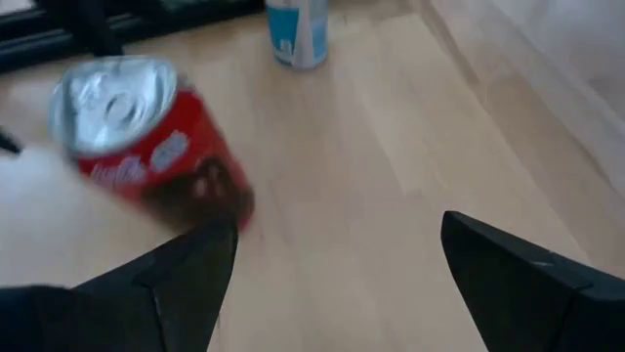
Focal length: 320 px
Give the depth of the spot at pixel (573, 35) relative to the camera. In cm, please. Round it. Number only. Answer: 30
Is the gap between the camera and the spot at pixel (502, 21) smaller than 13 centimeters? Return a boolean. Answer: False
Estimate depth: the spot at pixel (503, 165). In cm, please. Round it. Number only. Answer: 24
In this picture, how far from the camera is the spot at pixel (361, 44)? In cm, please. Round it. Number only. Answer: 32
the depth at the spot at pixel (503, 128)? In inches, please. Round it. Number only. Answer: 10
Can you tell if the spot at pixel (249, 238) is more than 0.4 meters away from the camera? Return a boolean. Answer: False
